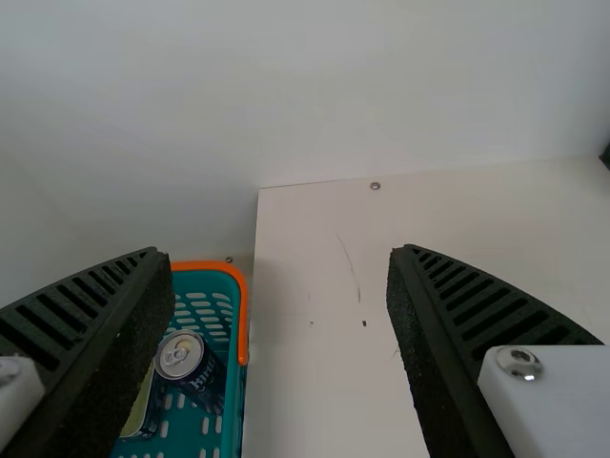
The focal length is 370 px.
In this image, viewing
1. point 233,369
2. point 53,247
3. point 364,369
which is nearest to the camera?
point 233,369

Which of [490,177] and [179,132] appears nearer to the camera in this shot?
[179,132]

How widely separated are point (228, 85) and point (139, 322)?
0.386 m

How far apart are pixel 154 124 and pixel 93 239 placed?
27.6 cm

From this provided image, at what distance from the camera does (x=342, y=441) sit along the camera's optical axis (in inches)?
13.33

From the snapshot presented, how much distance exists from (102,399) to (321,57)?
1.319ft

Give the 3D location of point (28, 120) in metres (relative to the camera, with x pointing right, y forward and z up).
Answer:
(-0.343, 0.456, 0.127)

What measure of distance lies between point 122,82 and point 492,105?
44.2 centimetres

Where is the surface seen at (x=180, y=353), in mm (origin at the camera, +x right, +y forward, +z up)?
(-133, 396, -139)

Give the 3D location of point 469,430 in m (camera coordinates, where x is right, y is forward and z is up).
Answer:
(0.028, 0.062, -0.035)

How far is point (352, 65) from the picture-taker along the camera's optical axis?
1.362 ft

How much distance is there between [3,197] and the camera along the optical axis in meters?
0.486

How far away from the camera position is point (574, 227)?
44.6 cm

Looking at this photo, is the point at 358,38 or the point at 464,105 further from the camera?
the point at 464,105

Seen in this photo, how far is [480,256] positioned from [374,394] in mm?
205

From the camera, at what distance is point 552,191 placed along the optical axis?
1.588ft

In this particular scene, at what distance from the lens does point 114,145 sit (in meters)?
0.489

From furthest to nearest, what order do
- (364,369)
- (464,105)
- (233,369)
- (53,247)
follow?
(53,247), (464,105), (364,369), (233,369)

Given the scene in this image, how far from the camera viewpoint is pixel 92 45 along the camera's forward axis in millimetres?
392

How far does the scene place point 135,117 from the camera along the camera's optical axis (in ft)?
1.503

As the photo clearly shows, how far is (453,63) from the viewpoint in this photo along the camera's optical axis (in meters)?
0.414

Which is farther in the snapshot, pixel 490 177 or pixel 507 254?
pixel 490 177

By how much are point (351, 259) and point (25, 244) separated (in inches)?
17.68
